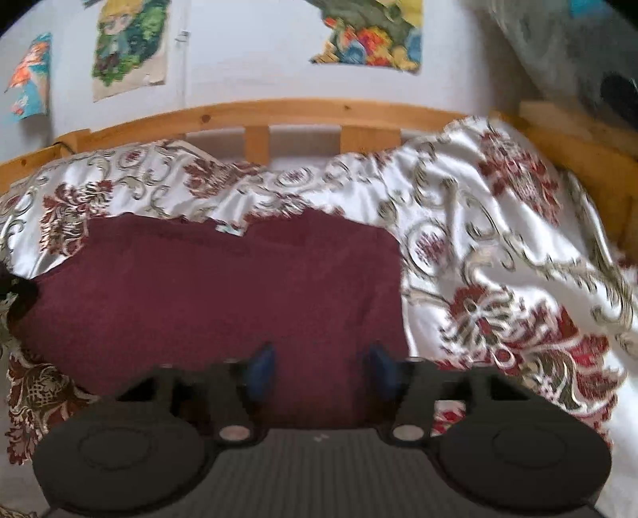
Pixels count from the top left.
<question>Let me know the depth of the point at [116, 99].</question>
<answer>51.6 cm</answer>
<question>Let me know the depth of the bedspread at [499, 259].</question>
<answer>25.2 cm</answer>
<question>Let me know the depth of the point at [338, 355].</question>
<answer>20.2 cm</answer>
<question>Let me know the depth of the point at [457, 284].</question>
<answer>25.0 cm</answer>
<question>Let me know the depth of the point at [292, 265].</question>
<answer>29.6 cm</answer>
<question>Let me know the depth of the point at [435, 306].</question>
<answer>25.3 cm</answer>
